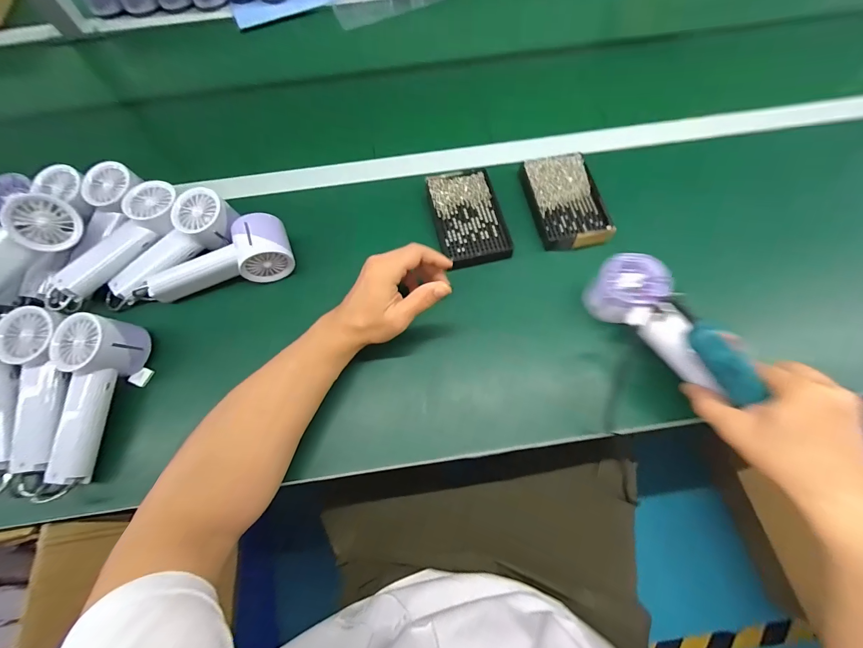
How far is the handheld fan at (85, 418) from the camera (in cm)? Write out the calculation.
Edge pixels: (82, 312), (59, 497)
Real size ~ 20.5 cm
Size in the image = sqrt((82 - 59)**2 + (497 - 312)**2) = 186 px
Focal length ~ 360 px
Distance = focal length * real size / size in the image = 360 * 20.5 / 186 = 39.7 cm
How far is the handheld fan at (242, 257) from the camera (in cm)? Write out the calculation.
Edge pixels: (134, 292), (295, 260)
Real size ~ 20.1 cm
Size in the image = sqrt((295 - 134)**2 + (292 - 260)**2) = 164 px
Distance = focal length * real size / size in the image = 360 * 20.1 / 164 = 44.1 cm
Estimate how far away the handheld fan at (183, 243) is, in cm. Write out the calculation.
Edge pixels: (223, 199), (112, 309)
Real size ~ 19.7 cm
Size in the image = sqrt((223 - 112)**2 + (309 - 199)**2) = 156 px
Distance = focal length * real size / size in the image = 360 * 19.7 / 156 = 45.5 cm
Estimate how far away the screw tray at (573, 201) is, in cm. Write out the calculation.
Edge pixels: (549, 156), (582, 248)
Real size ~ 13.2 cm
Size in the image = sqrt((582 - 549)**2 + (248 - 156)**2) = 98 px
Distance = focal length * real size / size in the image = 360 * 13.2 / 98 = 48.5 cm
